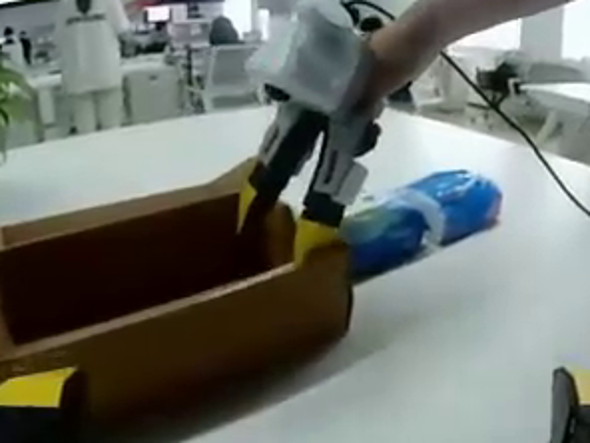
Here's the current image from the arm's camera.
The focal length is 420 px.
viewer distance to the surface at (301, 350): 33 centimeters.
viewer distance to the surface at (353, 252): 43 centimeters.
viewer distance to the surface at (64, 130): 289 centimeters.
viewer distance to the surface at (539, 318): 36 centimeters.
viewer distance to the surface at (315, 52): 26 centimeters.
